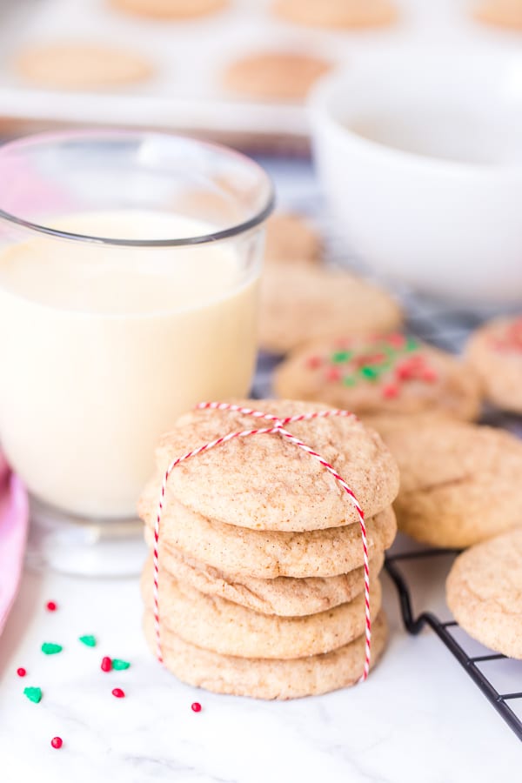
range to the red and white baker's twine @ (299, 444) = 17 inches
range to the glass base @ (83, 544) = 20 inches
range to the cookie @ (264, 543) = 17 inches
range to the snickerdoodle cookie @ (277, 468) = 17 inches
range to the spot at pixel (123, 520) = 20 inches
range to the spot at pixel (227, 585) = 17 inches
